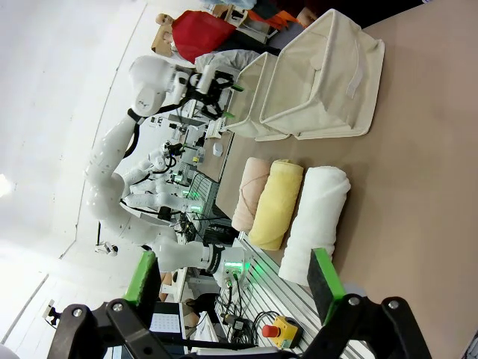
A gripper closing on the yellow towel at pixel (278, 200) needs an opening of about 84 mm.
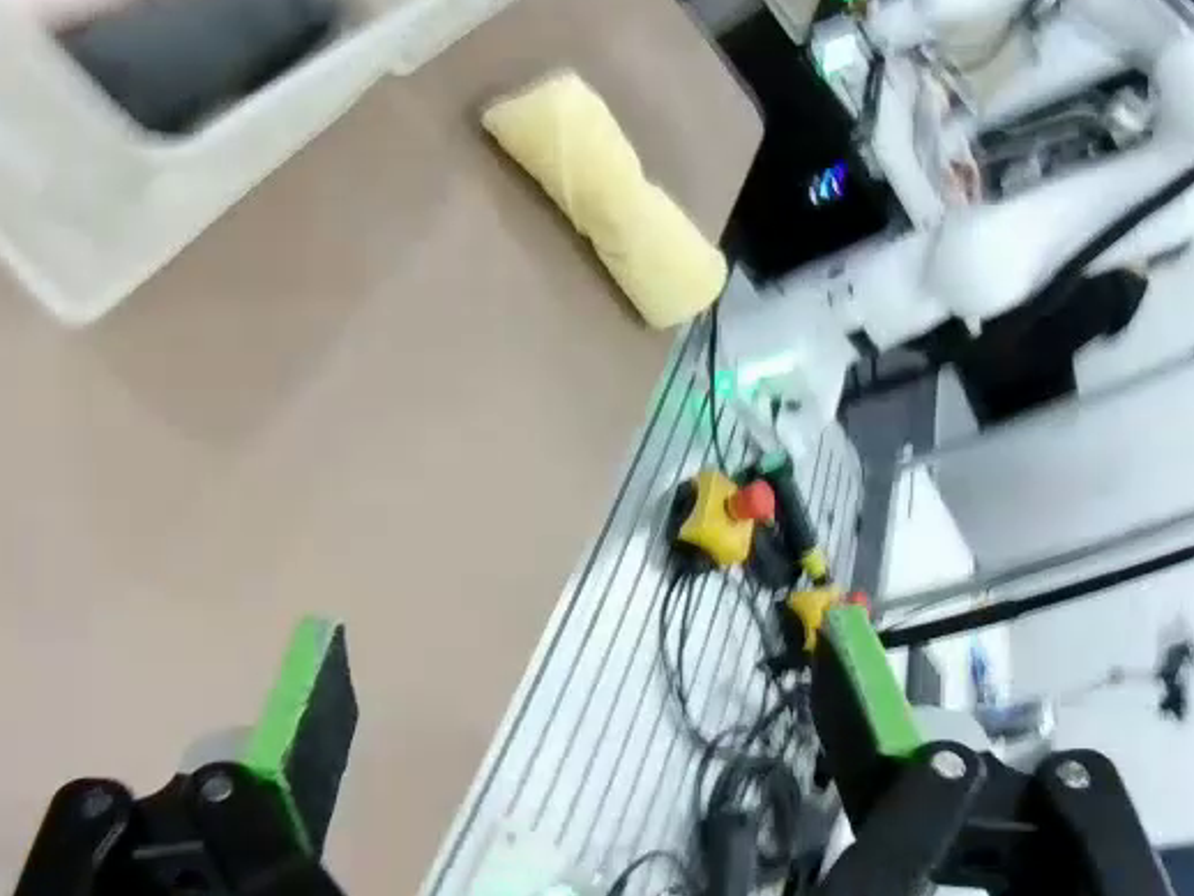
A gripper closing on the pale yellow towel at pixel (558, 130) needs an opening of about 65 mm.
